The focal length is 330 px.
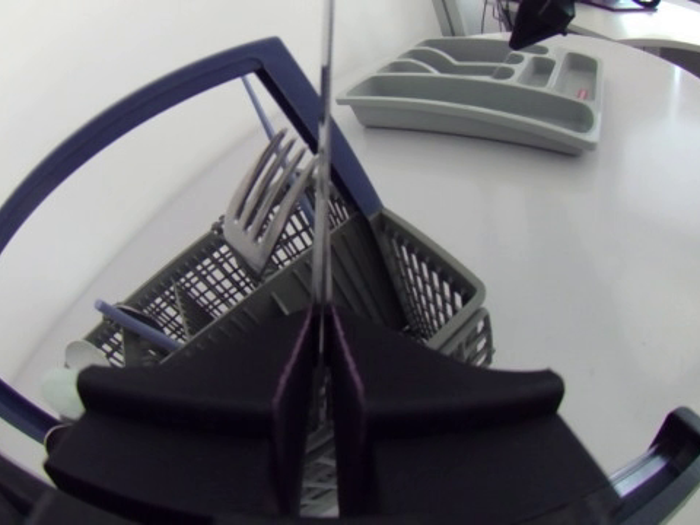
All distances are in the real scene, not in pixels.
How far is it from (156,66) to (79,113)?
170 mm

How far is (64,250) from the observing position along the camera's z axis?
0.440m

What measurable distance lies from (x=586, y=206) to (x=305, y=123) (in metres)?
0.268

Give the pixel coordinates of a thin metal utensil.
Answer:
[324, 174]

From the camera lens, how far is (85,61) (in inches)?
13.82

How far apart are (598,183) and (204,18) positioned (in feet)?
2.301

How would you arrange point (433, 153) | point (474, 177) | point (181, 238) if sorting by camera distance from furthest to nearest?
1. point (181, 238)
2. point (433, 153)
3. point (474, 177)

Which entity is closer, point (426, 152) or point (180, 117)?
point (426, 152)

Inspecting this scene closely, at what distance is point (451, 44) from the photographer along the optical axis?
19.92 inches

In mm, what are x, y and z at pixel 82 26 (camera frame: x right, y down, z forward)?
(-457, -403, 315)

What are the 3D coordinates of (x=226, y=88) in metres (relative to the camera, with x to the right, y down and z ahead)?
(-0.246, -0.353, 0.570)

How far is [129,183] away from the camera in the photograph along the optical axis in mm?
500

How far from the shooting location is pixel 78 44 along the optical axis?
32.5 cm

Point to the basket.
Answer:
[442,292]

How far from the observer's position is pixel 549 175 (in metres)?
0.281

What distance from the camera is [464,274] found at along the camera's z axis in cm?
12.0

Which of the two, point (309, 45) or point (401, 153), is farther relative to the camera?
point (309, 45)

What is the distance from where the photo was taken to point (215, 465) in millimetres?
33

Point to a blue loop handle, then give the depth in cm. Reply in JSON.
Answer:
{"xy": [67, 158], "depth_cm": 6.7}

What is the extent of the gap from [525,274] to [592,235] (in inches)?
2.99
